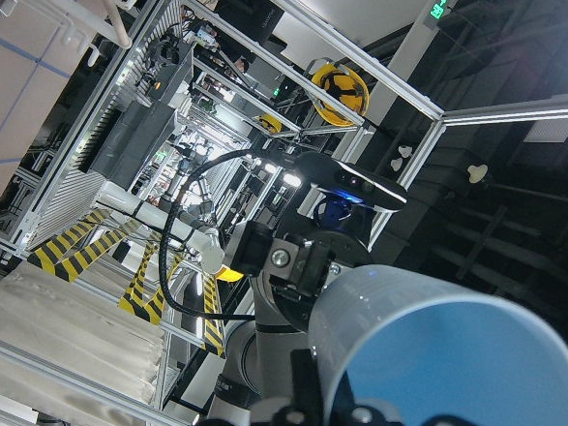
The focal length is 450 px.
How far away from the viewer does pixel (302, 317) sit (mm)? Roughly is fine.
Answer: 289
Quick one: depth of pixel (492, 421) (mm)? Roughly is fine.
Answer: 154
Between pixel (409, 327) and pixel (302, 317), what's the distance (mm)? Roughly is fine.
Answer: 109
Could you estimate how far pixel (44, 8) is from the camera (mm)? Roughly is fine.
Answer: 762
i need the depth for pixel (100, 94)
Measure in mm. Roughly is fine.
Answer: 1677
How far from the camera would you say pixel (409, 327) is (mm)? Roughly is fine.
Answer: 190
